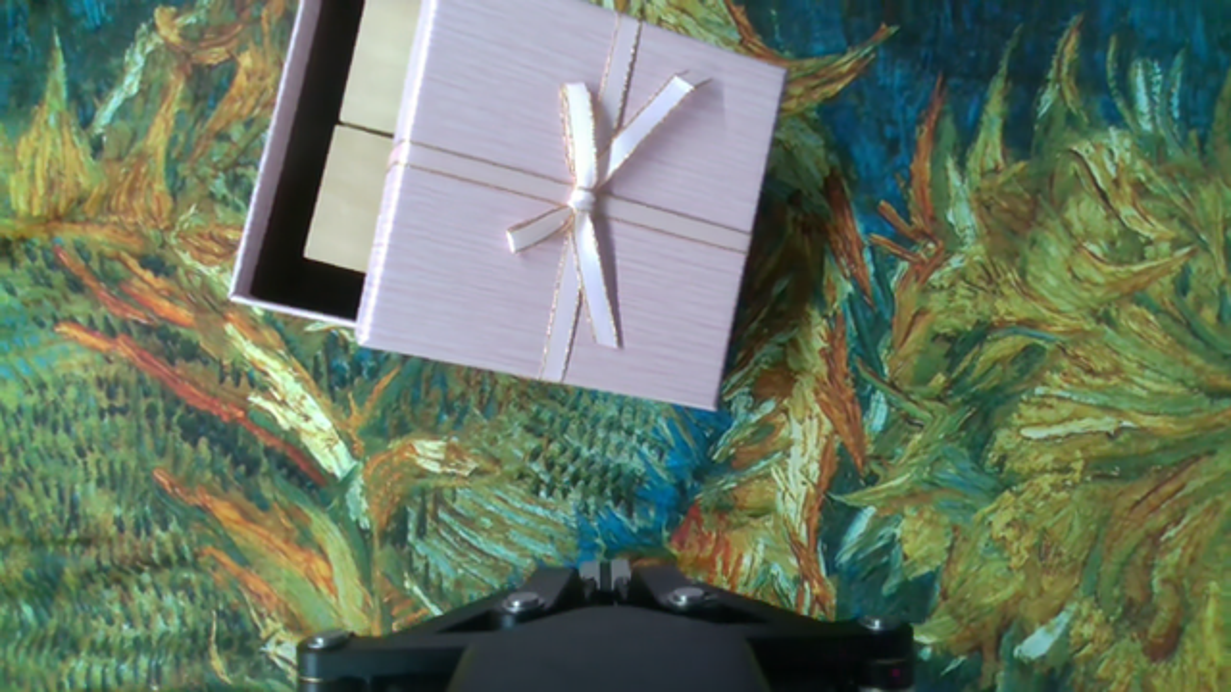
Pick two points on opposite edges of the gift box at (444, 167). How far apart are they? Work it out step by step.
True size ≈ 20.3 cm
Endpoints: (271, 131), (749, 231)
Size in pixels = sqrt((749 - 271)^2 + (231 - 131)^2) = 488 px
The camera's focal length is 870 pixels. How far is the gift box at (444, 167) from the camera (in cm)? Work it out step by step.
Depth = focal length * true size / size in pixels = 870 * 20.3 / 488 = 36.2 cm
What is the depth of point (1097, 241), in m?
0.429
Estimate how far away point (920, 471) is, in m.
0.424
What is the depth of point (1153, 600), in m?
0.425
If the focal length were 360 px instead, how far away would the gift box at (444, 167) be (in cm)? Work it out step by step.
Depth = focal length * true size / size in pixels = 360 * 20.3 / 488 = 15.0 cm
